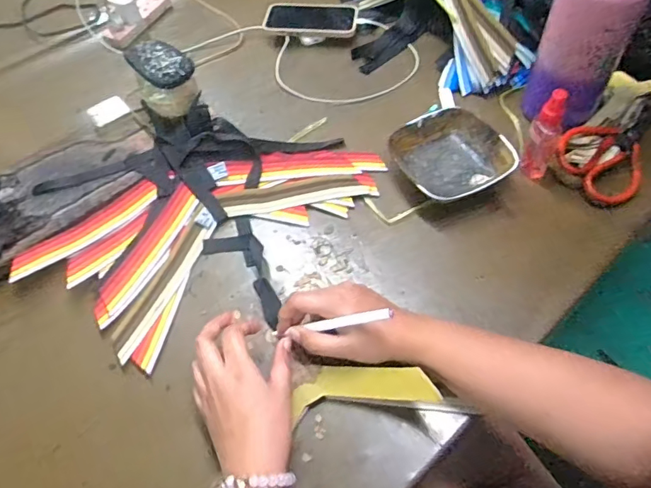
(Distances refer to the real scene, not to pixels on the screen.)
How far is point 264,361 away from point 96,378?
173 mm

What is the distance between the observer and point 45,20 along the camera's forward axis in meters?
0.872

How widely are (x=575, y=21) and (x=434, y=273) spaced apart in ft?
1.025

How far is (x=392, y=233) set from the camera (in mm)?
549

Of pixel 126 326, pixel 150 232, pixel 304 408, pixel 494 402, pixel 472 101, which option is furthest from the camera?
pixel 472 101

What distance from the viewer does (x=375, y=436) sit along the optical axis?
0.435 m

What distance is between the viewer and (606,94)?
61.4cm

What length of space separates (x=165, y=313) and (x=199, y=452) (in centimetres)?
14.4

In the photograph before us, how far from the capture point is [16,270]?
52.2 cm

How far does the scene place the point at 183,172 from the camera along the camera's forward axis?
57.9 cm

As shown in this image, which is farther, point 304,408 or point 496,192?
point 496,192

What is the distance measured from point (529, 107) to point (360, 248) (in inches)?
12.20

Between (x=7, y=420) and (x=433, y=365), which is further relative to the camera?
(x=7, y=420)

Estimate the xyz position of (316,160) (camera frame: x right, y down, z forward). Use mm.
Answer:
(-11, -111, 597)

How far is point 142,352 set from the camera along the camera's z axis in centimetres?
48.7

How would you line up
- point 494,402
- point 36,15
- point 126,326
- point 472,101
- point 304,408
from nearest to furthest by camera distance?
point 494,402
point 304,408
point 126,326
point 472,101
point 36,15

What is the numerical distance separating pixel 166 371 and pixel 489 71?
21.96 inches

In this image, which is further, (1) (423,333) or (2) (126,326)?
(2) (126,326)

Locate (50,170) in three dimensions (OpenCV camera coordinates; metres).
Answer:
(-0.366, -0.099, 0.606)

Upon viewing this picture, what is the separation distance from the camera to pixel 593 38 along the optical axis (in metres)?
0.492

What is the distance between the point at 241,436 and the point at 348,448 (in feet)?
0.335

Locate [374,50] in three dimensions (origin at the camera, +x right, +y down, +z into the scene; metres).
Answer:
(0.079, -0.314, 0.722)

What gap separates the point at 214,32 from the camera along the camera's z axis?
0.802 metres
